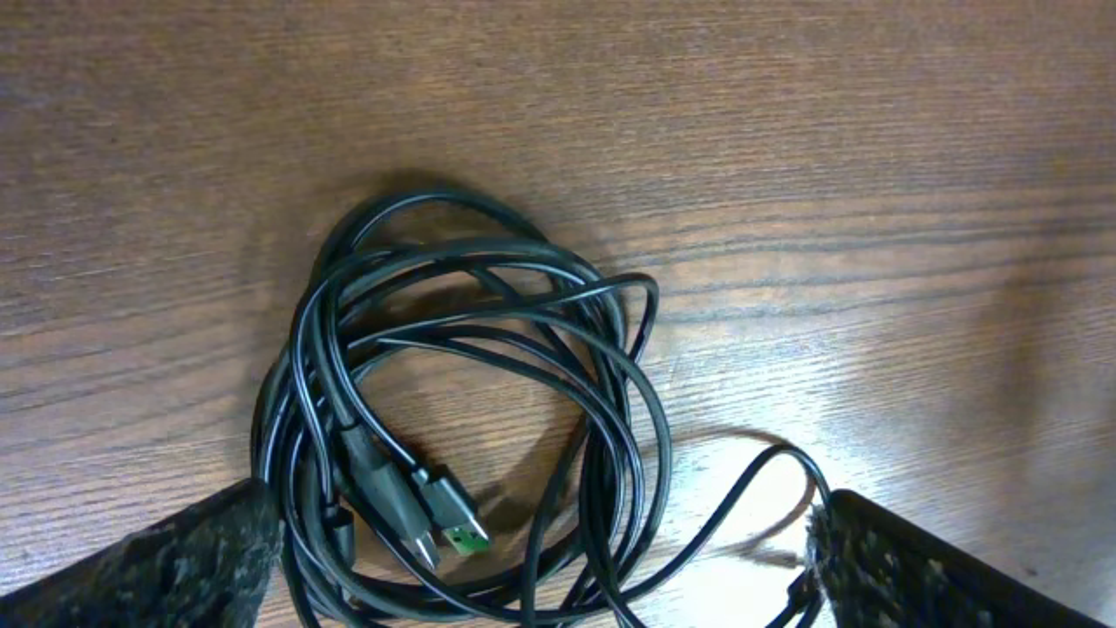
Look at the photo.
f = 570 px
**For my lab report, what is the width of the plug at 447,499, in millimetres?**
Somewhere near 13 millimetres.

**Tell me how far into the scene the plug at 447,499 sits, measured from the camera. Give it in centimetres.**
15.9 centimetres from the camera.

